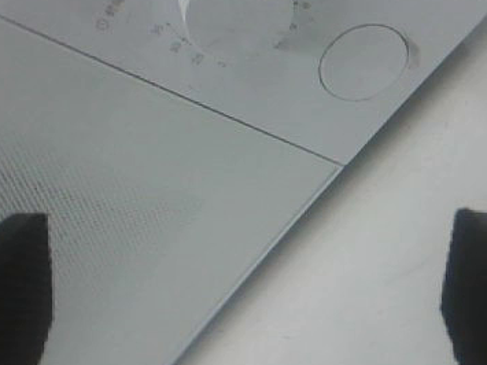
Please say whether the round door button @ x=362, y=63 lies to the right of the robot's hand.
Yes
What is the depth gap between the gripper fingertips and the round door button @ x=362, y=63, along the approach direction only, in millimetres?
147 millimetres
